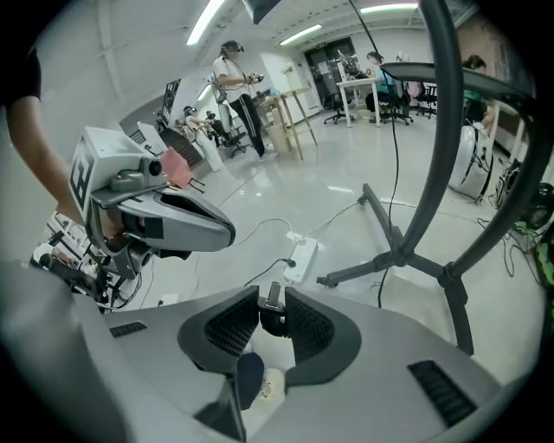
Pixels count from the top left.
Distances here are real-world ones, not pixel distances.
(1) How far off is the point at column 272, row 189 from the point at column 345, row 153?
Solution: Around 87.2 centimetres, point to point.
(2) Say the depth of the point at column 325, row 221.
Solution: Estimated at 71.1 centimetres.
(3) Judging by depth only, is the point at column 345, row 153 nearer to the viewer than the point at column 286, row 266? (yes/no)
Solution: No
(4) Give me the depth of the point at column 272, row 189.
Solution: 118.3 centimetres.
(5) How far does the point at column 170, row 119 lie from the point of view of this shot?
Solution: Estimated at 418.3 centimetres.
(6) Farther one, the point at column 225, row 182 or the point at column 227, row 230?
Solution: The point at column 225, row 182 is more distant.
